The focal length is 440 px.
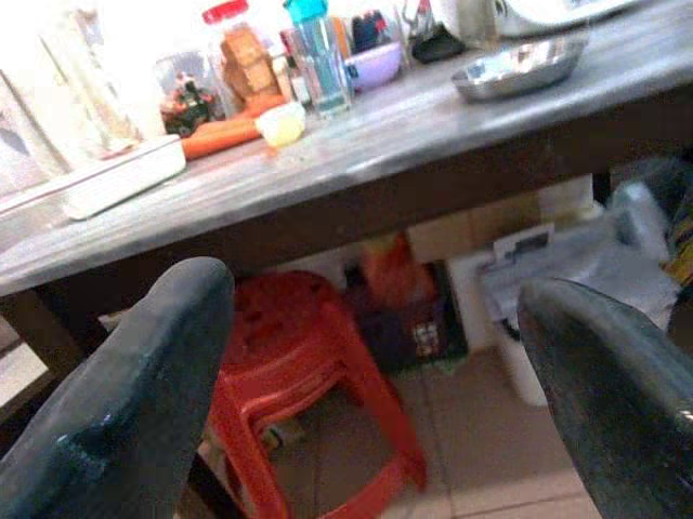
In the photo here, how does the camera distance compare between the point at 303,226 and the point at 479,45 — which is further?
the point at 479,45

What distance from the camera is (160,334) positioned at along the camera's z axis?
2.67 inches

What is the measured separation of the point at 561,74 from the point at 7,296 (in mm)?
717

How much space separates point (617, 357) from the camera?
6.6 centimetres

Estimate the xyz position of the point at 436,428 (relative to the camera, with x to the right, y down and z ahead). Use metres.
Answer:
(0.193, 0.384, 0.989)

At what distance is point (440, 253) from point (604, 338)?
3.193ft

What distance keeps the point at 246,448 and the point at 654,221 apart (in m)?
0.94

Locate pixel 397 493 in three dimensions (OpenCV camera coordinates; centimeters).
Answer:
(9.6, 48.2, 89.6)

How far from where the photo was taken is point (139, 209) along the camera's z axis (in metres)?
0.62

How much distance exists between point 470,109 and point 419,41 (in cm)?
51.3

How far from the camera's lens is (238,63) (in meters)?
0.94

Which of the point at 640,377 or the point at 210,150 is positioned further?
the point at 210,150

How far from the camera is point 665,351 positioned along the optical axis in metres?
0.06

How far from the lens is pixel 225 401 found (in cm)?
67.7

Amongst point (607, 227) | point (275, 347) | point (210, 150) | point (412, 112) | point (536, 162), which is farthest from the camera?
point (607, 227)

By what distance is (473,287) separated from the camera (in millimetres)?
1043

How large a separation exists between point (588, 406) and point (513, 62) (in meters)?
0.59

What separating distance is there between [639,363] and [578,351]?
0.53 inches

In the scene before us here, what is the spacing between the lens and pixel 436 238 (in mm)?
1008

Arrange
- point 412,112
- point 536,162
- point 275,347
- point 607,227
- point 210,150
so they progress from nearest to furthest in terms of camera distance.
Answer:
point 536,162 → point 412,112 → point 275,347 → point 210,150 → point 607,227

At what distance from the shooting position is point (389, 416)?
81.7 cm

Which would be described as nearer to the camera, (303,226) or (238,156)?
(303,226)

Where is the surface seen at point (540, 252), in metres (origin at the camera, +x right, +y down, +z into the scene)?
(0.417, -0.011, 0.967)
